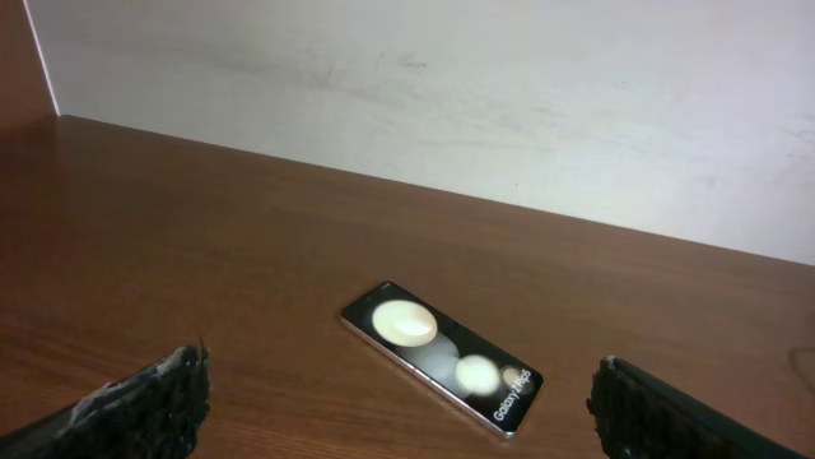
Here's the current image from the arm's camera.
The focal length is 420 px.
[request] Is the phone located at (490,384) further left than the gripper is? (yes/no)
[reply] No
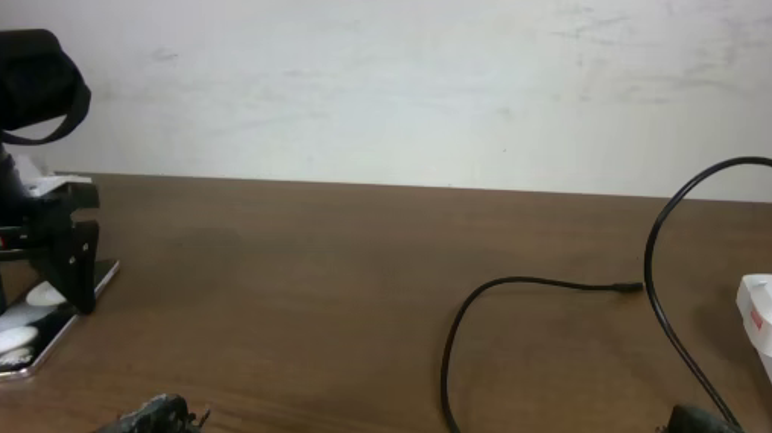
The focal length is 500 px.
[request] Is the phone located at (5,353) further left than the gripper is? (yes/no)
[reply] Yes
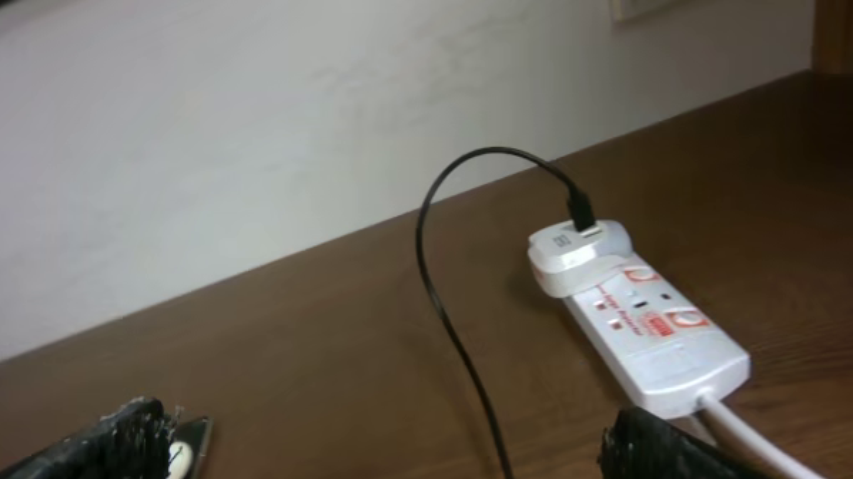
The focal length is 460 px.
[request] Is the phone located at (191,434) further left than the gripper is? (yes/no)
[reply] Yes
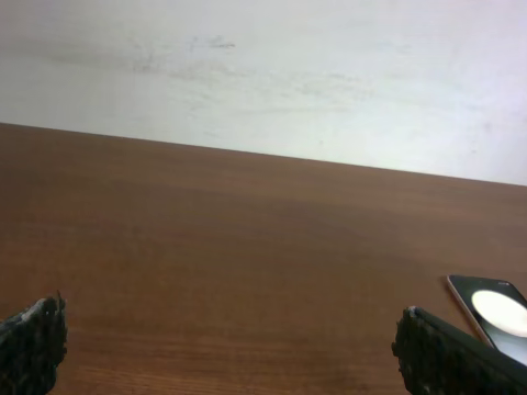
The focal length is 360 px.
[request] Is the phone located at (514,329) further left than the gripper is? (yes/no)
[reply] No
